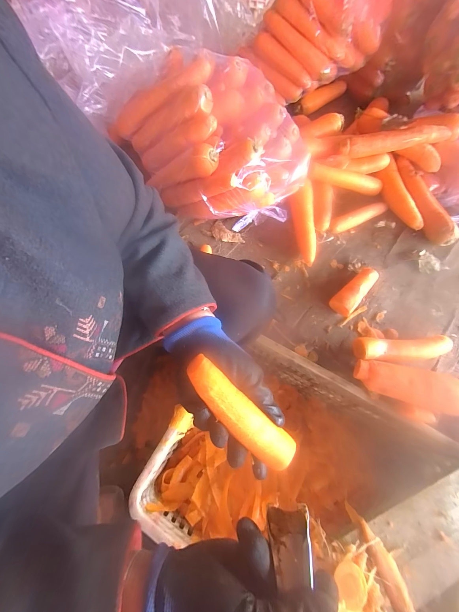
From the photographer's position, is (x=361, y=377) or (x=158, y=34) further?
(x=158, y=34)

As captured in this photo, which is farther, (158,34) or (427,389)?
(158,34)

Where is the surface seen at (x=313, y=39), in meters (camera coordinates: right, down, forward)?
(0.200, -0.630, 0.566)

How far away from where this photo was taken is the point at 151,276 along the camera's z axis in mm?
294

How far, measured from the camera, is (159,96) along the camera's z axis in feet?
1.475

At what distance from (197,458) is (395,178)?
2.451ft

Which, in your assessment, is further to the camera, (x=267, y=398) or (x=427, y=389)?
(x=427, y=389)

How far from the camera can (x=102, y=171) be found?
8.85 inches

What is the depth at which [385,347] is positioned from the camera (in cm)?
44.6

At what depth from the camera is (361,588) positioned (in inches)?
13.14

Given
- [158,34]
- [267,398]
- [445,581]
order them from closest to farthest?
[267,398], [445,581], [158,34]

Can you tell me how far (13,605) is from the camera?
20.3cm

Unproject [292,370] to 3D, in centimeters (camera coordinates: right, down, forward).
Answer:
(13.4, 13.6, 53.9)

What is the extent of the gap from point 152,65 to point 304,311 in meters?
0.596

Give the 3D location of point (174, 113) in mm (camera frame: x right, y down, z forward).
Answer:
(-100, -354, 447)

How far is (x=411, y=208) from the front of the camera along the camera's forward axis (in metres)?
0.550

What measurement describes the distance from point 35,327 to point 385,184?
0.719 metres

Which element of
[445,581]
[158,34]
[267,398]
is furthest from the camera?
[158,34]

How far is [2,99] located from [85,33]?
71.0 centimetres

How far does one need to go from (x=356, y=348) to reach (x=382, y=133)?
0.475 meters

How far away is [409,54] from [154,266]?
88.6cm

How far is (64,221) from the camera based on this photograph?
0.617 feet

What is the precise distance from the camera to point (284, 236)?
58.2cm
